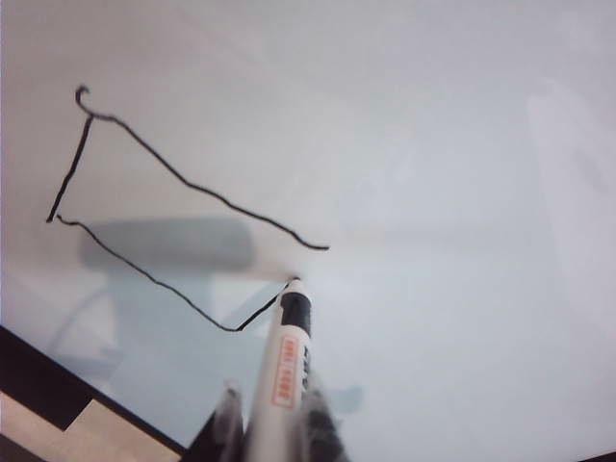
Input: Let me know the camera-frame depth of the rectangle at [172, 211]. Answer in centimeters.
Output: The estimated depth of the rectangle at [172, 211] from the camera is 20.2cm.
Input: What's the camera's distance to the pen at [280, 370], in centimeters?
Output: In this image, the depth of the pen at [280, 370] is roughly 10.8cm.
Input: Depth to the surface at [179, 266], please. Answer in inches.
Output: The surface at [179, 266] lies at roughly 8.8in from the camera.
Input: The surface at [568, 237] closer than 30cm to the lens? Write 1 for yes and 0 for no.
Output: 1
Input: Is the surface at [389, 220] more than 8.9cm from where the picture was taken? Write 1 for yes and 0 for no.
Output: 1
